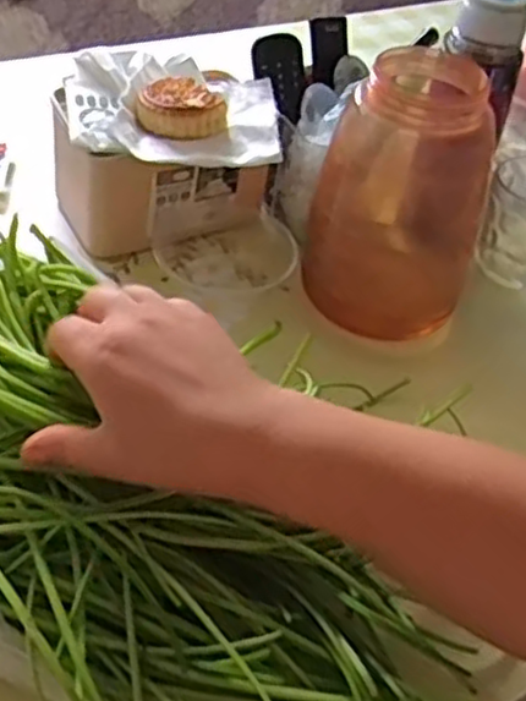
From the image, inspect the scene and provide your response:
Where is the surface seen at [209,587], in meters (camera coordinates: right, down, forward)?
(-0.026, 0.113, 0.436)

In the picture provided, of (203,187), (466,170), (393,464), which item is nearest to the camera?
(393,464)

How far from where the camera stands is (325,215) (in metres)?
0.59

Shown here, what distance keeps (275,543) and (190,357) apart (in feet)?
0.37

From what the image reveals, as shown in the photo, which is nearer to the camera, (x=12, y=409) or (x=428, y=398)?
(x=12, y=409)

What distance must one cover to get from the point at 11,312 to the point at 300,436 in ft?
0.70

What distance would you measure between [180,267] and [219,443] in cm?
31.4

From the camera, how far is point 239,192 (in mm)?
691

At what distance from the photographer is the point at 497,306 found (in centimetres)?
66.3

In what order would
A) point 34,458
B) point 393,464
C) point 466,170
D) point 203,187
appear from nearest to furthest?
point 393,464
point 34,458
point 466,170
point 203,187

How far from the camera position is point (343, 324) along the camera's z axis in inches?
25.18

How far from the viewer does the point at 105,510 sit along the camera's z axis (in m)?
0.44

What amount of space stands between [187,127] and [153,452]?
0.31m

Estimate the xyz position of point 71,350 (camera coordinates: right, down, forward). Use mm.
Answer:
(-92, -1, 411)

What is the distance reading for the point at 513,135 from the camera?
0.90 metres

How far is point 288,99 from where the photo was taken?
69.6cm

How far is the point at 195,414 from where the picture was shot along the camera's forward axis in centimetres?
38.5

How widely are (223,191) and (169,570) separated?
0.35m

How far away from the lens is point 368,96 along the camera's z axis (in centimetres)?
54.8

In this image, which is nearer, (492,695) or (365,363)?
(492,695)

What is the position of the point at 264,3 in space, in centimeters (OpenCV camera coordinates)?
(0.3, -65.3, 151.1)

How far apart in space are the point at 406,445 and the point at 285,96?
393 mm

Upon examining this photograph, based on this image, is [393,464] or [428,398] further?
[428,398]
